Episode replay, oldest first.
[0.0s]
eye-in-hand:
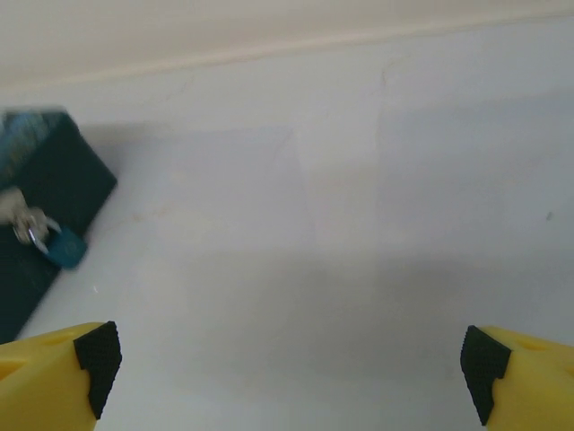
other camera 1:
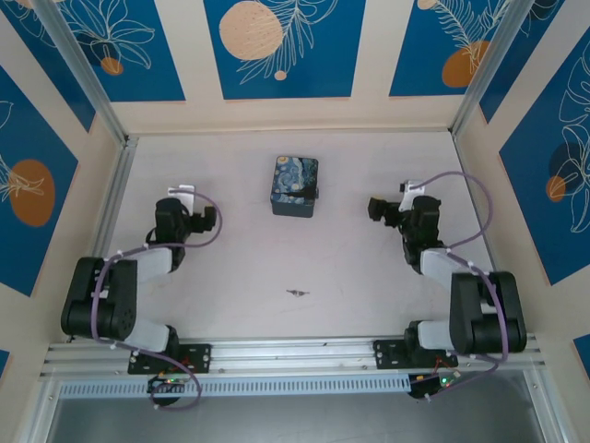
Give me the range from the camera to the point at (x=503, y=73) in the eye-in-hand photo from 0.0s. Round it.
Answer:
Around 31 centimetres.
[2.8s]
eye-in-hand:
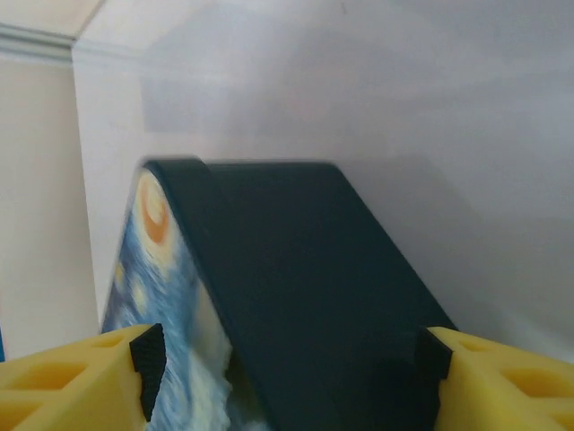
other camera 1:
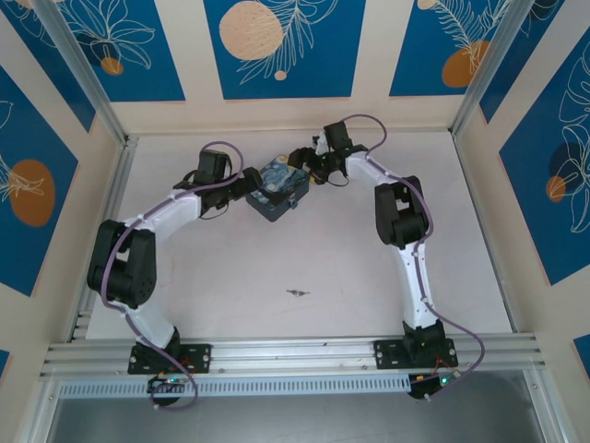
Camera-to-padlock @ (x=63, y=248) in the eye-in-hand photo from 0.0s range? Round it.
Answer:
I'd estimate 25 centimetres.
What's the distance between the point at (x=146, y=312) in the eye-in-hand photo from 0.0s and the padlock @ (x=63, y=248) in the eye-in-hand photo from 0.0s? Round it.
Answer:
The distance is about 9 centimetres.
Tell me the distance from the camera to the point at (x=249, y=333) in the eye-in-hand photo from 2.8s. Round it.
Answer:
Somewhere near 8 centimetres.
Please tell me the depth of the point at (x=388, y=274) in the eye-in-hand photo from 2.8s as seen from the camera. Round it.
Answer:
Approximately 11 centimetres.
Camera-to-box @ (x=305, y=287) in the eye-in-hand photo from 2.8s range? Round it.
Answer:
Depth: 10 centimetres.
